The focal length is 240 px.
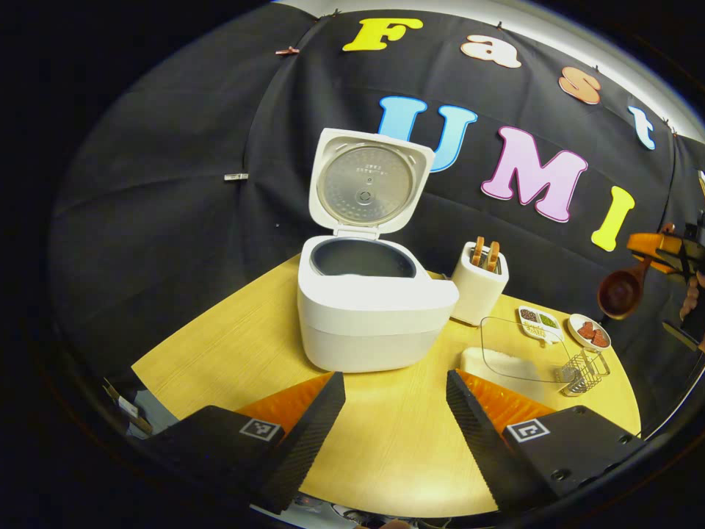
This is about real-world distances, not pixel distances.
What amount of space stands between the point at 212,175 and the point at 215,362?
72.2 centimetres

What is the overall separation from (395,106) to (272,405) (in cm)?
88.3

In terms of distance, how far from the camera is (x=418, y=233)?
763mm

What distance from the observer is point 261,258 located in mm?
957

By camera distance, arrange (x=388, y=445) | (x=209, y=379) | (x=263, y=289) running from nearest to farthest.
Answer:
(x=388, y=445) < (x=209, y=379) < (x=263, y=289)

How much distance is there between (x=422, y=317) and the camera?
0.280m

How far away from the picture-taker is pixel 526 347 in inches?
16.95

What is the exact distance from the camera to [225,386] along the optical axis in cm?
29.3

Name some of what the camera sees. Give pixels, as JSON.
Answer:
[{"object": "chopstick holder", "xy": [583, 371]}]

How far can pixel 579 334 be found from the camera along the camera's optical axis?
1.359ft

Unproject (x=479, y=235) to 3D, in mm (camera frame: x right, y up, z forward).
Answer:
(416, 113, 688)

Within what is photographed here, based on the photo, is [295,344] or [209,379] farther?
[295,344]

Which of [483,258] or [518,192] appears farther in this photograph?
[518,192]

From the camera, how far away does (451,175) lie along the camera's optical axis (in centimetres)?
65.6

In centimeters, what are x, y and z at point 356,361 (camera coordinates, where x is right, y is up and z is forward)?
(0.1, -16.2, 32.0)

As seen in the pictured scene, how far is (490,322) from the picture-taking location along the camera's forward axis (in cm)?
52.1

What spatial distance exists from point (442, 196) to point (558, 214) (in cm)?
41.2

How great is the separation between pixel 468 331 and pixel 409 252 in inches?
10.31
